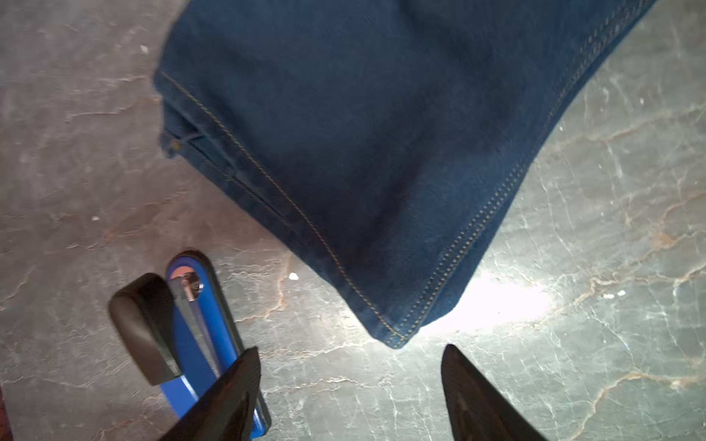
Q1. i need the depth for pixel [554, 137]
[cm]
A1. Estimated at 16.6 cm.

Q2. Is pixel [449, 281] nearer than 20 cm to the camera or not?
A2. yes

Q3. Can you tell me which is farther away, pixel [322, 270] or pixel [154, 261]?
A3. Pixel [154, 261] is more distant.

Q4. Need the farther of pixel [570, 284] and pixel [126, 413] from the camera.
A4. Pixel [126, 413], I'd say.

